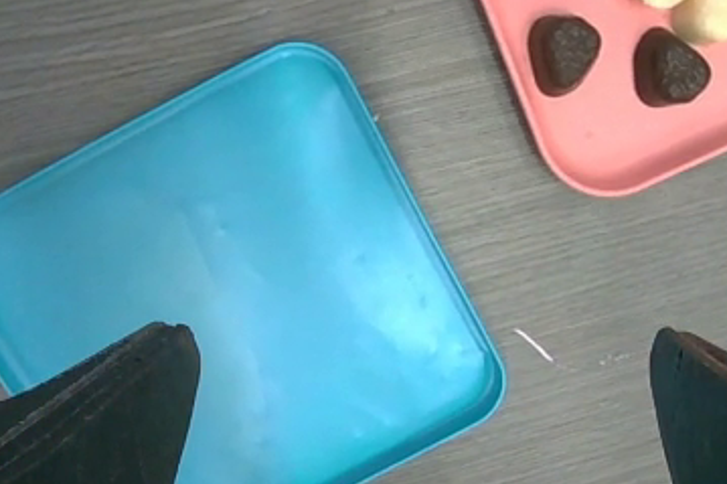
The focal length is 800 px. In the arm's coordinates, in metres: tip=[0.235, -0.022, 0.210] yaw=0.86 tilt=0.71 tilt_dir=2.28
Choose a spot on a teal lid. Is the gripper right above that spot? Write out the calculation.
Teal lid: at (256, 298)
Where the gripper would land: (370, 205)
Gap right in the picture ≈ -0.050 m
Gap up in the picture ≈ -0.039 m
Picture right, in the arm's axes = (cos(yaw), sin(yaw)) = (cos(0.86), sin(0.86)) = (0.652, 0.758)
Picture up, in the arm's axes = (-sin(yaw), cos(yaw)) = (-0.758, 0.652)
Move = gap right × picture right + gap up × picture up = -0.050 × (0.652, 0.758) + (-0.039) × (-0.758, 0.652) = (-0.003, -0.063) m
Goal = tip + move = (0.235, -0.022) + (-0.003, -0.063) = (0.232, -0.085) m
Distance to move = √((-0.003)² + (-0.063)²) = 0.063 m
Lined up (within 0.02 m)? 0.063 ≥ 0.02, so no
